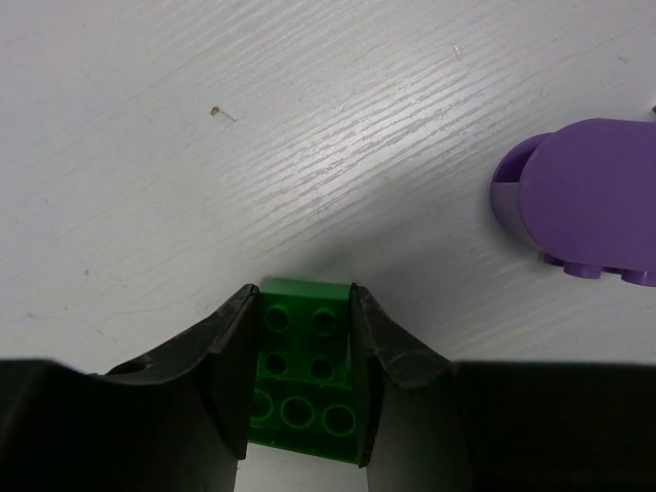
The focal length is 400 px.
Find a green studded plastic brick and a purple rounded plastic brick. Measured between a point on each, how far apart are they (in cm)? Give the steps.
Green studded plastic brick: pixel (303, 354), depth ≈ 14.0 cm
Purple rounded plastic brick: pixel (589, 201), depth ≈ 10.6 cm
Gap across the image ≈ 9.2 cm
Depth gap = 14.0 − 10.6 = 3.4 cm
Distance = √(gap across the image² + depth gap²) = √(9.2² + 3.4²) = 9.8 cm
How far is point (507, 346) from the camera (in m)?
0.15
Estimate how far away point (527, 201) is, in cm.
10.9
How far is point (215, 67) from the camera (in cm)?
14.8
